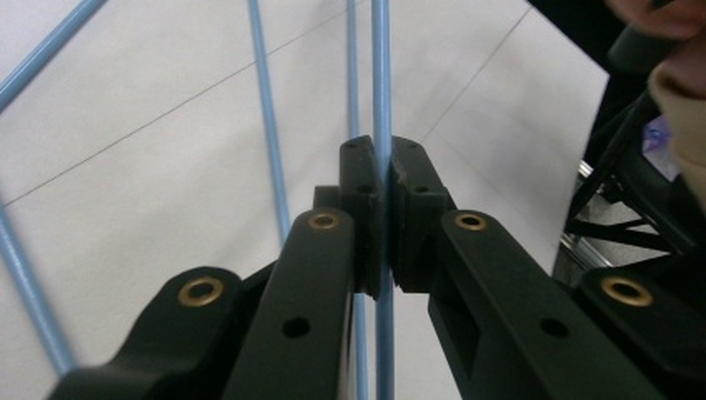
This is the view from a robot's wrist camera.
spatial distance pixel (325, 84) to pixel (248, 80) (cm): 4.2
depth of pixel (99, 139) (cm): 13.6
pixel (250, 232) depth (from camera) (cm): 14.6
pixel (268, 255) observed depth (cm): 14.6
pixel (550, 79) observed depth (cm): 31.3
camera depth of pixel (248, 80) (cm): 17.8
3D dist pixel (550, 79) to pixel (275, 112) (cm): 25.8
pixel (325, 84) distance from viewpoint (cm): 19.9
